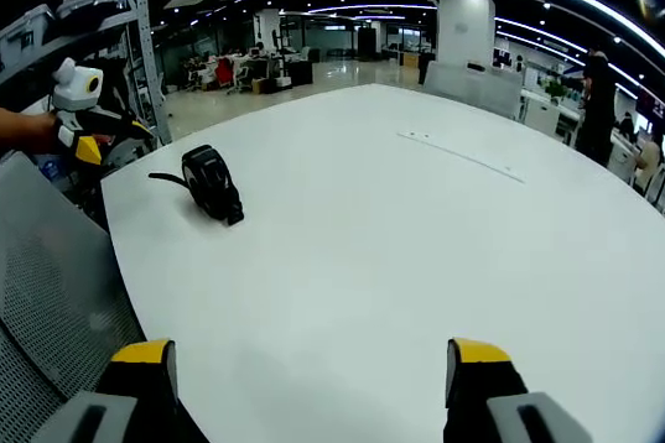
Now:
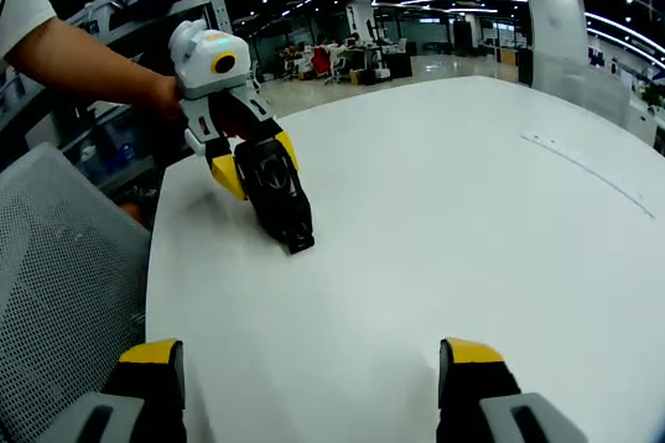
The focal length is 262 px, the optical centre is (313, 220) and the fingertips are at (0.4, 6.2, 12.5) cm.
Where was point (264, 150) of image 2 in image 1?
[205, 156]
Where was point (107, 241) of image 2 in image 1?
[75, 240]
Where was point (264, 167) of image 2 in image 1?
[208, 171]
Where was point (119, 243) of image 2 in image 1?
[85, 241]
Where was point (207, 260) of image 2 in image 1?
[164, 252]
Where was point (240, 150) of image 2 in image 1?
[187, 156]
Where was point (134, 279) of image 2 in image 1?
[104, 271]
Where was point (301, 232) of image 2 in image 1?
[235, 211]
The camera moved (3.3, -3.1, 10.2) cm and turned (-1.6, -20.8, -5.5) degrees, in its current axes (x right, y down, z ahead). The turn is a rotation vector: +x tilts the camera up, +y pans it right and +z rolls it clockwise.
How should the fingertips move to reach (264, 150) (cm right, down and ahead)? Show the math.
Match in image 1: (205, 156)
Lens distortion: too large to triangulate
Estimated depth: about 22.2 cm
Right of the camera: about -4.3 cm
Down from the camera: about -6.2 cm
From the fingertips = (right, down, depth) - fingertips = (-4.3, -6.2, 22.2) - (0.4, 6.2, 12.5) = (-4.7, -12.4, 9.7) cm
Is that point where the fingertips would close? no
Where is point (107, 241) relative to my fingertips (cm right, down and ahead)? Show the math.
Match in image 1: (75, 240)
Lens distortion: too large to triangulate
Estimated depth: about 22.9 cm
Right of the camera: about -23.4 cm
Down from the camera: about 2.4 cm
From the fingertips = (right, down, depth) - fingertips = (-23.4, 2.4, 22.9) - (0.4, 6.2, 12.5) = (-23.8, -3.8, 10.4) cm
Is that point where the fingertips would close? no
